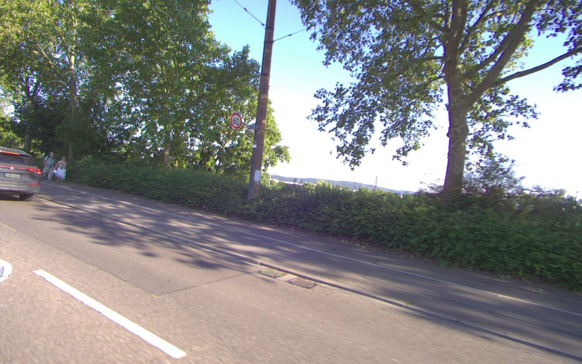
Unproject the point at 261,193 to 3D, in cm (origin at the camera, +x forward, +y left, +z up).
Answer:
(1232, 126, -12)

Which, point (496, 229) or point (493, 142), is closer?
point (496, 229)

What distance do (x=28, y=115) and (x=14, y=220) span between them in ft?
76.9

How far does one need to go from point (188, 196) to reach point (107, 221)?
4913 mm

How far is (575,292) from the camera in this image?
6.75 meters

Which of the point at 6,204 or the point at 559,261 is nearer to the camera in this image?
the point at 559,261

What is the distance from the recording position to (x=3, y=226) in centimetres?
623

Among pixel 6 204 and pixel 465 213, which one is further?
pixel 6 204

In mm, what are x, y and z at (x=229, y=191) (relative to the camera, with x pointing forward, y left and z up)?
(12628, 2663, -72)

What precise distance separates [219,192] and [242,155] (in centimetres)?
1511

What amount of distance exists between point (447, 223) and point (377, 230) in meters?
1.93

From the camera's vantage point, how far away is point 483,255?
25.3 ft

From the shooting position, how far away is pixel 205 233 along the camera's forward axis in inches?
328

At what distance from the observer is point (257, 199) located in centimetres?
1177

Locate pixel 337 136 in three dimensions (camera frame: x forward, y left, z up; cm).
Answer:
(1218, -186, 210)

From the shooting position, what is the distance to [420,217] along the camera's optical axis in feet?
28.4

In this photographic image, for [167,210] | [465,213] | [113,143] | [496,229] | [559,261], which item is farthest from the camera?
[113,143]

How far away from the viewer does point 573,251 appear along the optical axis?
23.5 ft

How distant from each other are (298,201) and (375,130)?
3.83 metres

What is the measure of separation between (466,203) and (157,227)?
28.7 feet

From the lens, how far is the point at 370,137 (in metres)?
11.7

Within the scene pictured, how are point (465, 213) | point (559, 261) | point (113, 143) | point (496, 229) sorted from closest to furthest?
point (559, 261)
point (496, 229)
point (465, 213)
point (113, 143)

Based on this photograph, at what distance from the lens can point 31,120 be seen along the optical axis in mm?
24706
